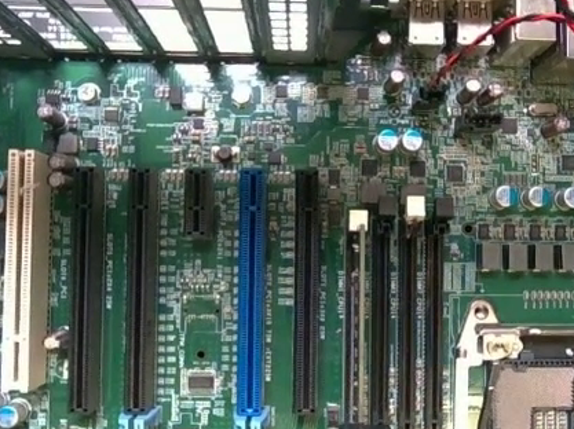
Query: How far does the CPU socket at (554, 414) lie from the point of view of this shot, in millimetres? Number only.
Result: 200
Query: does pixel (505, 37) sit further than 300mm away from the lens
Result: No
Query: Tell me how far into the scene pixel (127, 205) sits, measured from the camera. Measure in millimetres. Number only.
Result: 211
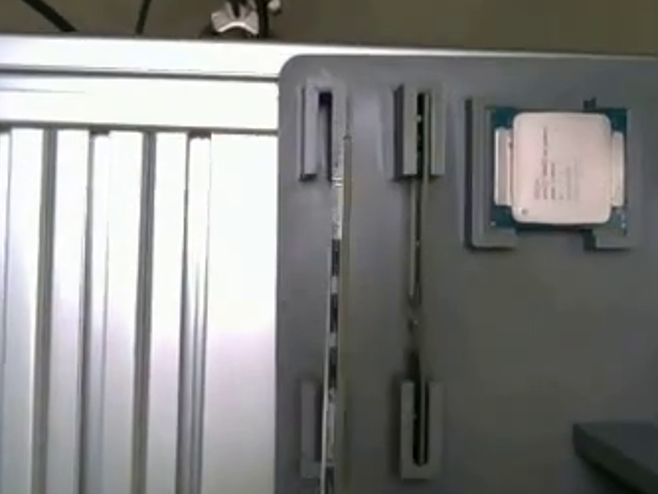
Query: How far does the loose CPU at (556, 168) lie from the point of view of this shot, in millimetres? Number only.
Result: 297
Query: does the grey parts tray at (532, 396) sit further than 190mm away from the lens
Result: Yes
Query: Tell me how far into the scene pixel (190, 6) sits, measured from the camera. Measure in millimetres. Number only.
Result: 1153
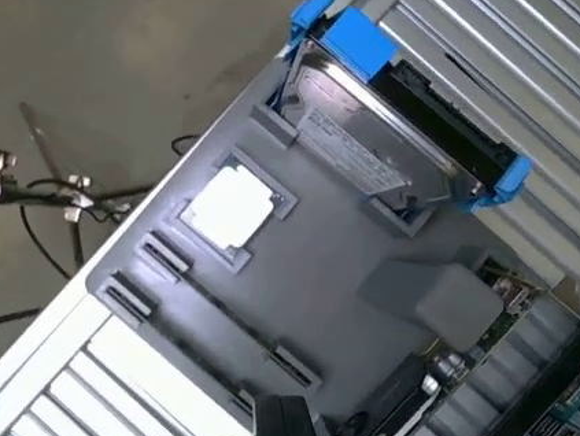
Query: How far does the blue caddy at (358, 43) lie from the point of view of this shot, in millimetres? Number only.
Result: 216
Query: does pixel (435, 252) sit further than 200mm away from the lens
Result: Yes
Query: Tell me how far into the scene pixel (534, 103) sits, measured from the camera. Measure in millimetres. Number only.
Result: 393
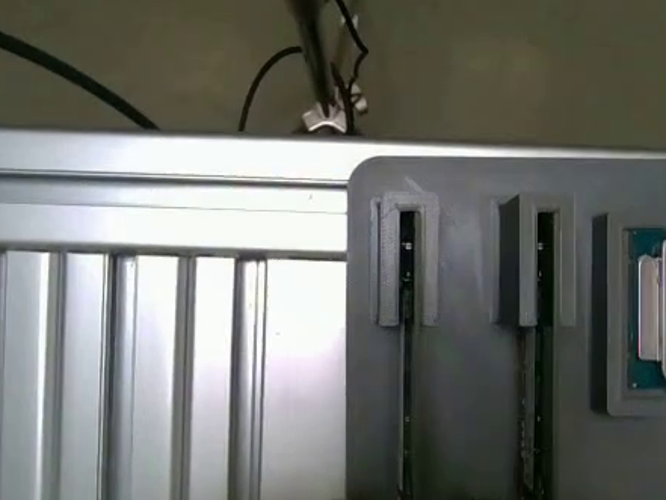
Query: How far does pixel (449, 109) lie from the point of view of this shot, in millimetres? Number only.
Result: 1062
Query: does the ram at (535, 364) sit further than 400mm away from the lens
Result: No
Query: Tell me how far into the scene pixel (319, 212) sits, measured from the camera. Measure in millimetres. Number only.
Result: 187
